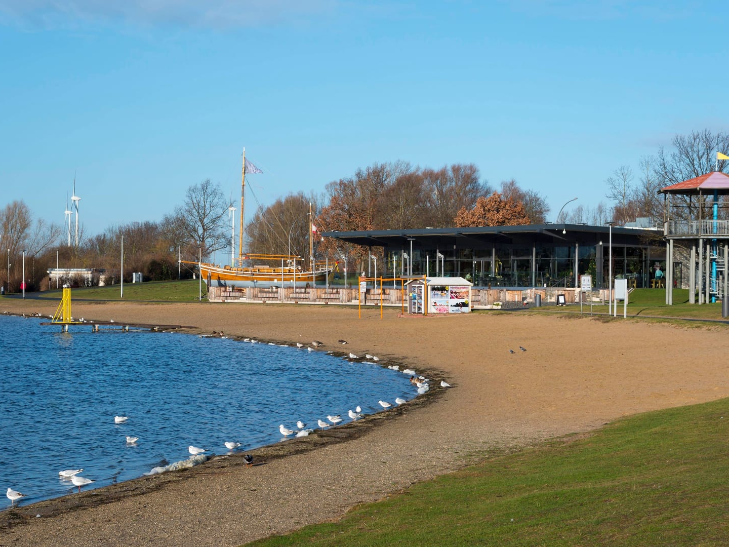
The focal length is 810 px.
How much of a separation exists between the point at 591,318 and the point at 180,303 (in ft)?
145

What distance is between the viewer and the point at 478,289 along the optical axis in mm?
62903

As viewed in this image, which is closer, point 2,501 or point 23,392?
point 2,501

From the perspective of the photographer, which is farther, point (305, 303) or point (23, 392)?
point (305, 303)

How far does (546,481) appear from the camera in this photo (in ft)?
37.4

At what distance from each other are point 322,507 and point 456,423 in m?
7.51

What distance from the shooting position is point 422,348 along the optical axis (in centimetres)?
3604

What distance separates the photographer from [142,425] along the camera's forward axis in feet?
68.3

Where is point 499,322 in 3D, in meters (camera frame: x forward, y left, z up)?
(43.97, -7.36, -2.67)

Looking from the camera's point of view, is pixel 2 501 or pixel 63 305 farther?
pixel 63 305

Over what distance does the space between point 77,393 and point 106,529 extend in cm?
1724

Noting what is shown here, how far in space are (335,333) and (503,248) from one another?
97.2 ft

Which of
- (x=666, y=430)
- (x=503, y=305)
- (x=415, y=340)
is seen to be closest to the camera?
(x=666, y=430)

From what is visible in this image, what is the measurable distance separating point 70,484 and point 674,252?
60.9 metres

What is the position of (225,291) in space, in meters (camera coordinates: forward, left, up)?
(76.07, 13.05, -1.69)

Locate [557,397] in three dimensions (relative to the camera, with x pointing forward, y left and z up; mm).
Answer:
(21495, -5148, -3322)

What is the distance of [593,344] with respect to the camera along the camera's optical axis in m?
32.8

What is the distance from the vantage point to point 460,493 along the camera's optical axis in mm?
11502

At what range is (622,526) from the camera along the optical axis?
8.34 meters

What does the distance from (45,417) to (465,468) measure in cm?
1363

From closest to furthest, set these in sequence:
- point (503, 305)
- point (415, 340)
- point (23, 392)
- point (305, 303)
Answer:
point (23, 392) < point (415, 340) < point (503, 305) < point (305, 303)

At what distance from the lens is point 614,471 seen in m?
11.6

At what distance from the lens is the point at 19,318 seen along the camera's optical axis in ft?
230
